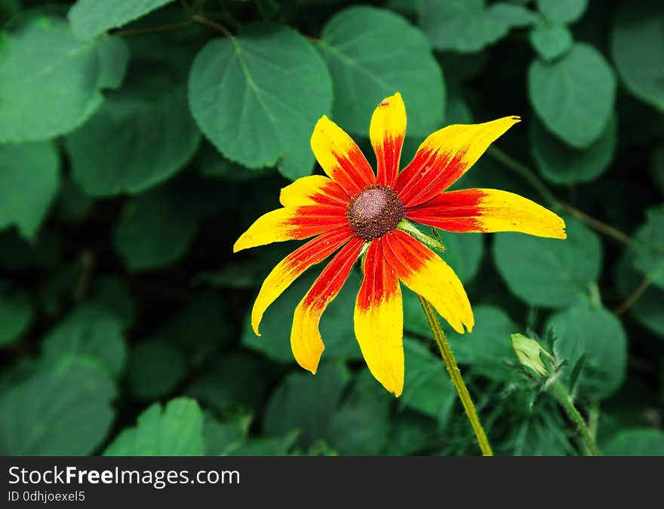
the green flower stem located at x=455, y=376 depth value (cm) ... 29.7
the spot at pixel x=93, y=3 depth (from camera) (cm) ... 38.7
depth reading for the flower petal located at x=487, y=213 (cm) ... 29.8
